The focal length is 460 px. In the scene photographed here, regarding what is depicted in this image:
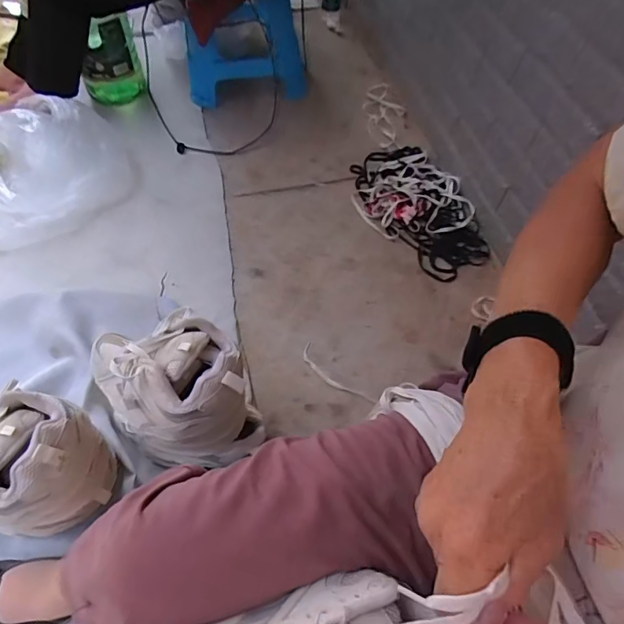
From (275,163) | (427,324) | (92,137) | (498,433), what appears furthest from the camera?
(275,163)

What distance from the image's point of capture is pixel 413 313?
3.057 ft

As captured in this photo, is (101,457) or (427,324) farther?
(427,324)

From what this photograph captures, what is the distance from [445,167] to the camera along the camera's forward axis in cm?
120.7

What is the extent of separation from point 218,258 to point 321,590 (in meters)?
0.792

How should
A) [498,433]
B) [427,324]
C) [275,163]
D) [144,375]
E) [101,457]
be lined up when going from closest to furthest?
[498,433] < [144,375] < [101,457] < [427,324] < [275,163]

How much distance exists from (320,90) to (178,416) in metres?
1.222

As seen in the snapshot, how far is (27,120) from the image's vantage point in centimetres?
105.9

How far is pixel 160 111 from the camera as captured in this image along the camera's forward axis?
124.9 centimetres

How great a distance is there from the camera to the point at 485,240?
1.057 m

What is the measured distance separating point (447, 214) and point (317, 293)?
38.6 cm

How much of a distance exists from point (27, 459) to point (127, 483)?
0.218m

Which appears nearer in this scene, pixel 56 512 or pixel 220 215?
pixel 56 512

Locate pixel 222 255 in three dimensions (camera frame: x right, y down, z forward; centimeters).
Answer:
(-19.4, -11.9, 99.9)

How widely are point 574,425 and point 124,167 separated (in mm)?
1046

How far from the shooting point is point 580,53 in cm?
73.1

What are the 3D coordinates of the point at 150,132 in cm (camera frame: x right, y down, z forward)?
(-41.1, -45.3, 119.5)

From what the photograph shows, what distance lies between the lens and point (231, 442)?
0.655 m

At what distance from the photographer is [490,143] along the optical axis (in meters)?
0.998

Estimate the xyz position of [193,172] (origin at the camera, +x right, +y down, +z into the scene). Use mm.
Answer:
(-293, -341, 1159)

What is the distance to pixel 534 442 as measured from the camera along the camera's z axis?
22.8 cm

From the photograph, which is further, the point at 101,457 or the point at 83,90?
the point at 83,90

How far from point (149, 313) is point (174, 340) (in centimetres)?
38.6
